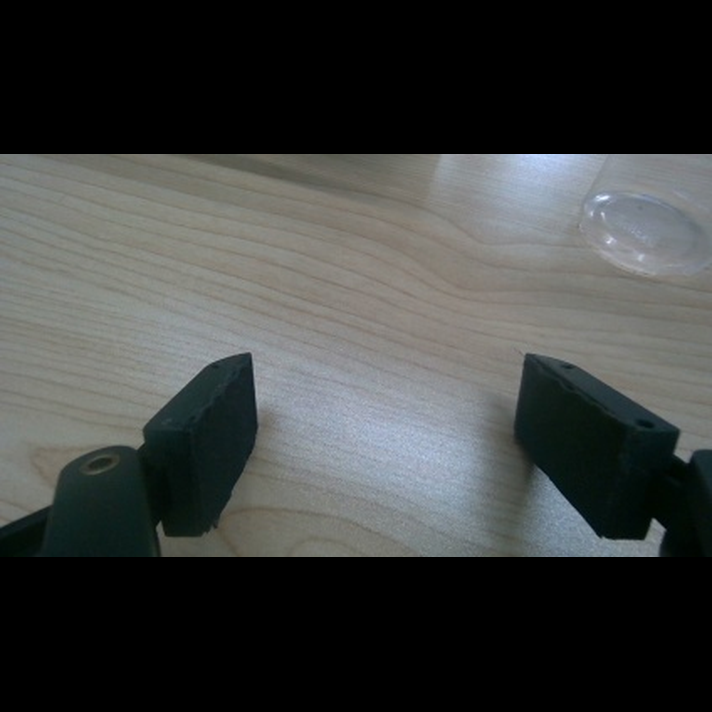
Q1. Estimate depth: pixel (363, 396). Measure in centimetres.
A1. 10.9 centimetres.

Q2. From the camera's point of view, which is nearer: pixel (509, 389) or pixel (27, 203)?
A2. Pixel (509, 389).

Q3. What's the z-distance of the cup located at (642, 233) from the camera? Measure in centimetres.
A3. 14.1 centimetres.

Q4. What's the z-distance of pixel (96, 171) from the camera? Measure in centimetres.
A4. 16.2 centimetres.

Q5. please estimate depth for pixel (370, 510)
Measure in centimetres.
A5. 9.4 centimetres.

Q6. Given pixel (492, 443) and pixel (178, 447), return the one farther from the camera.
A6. Pixel (492, 443).

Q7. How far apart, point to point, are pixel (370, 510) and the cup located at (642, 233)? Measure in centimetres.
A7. 14.7 centimetres.

